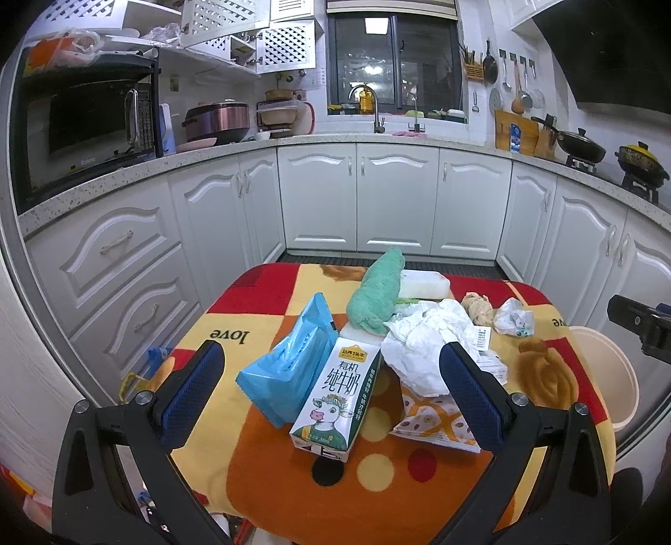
Q: Estimate the distance that separates the green cloth at [375, 294] and the milk carton at [336, 403].
A: 129 millimeters
Q: Tell me the distance from the viewpoint to the surface at [517, 187].
A: 1097 millimeters
Q: What distance is the green cloth at [375, 294] from the camera at?
A: 280 millimeters
Q: is the surface at [237, 409] behind the milk carton at [336, 403] depth-wise
Answer yes or no.
A: yes
Q: Does the surface at [411, 293] lie farther from the camera than the surface at [114, 230]? Answer yes or no.
A: no
Q: Tell me which of the blue packet at [289, 373] and the surface at [280, 276] sits nearer to the lens.
A: the blue packet at [289, 373]
Q: what is distance of the surface at [433, 305] to the camera
A: 311 millimeters
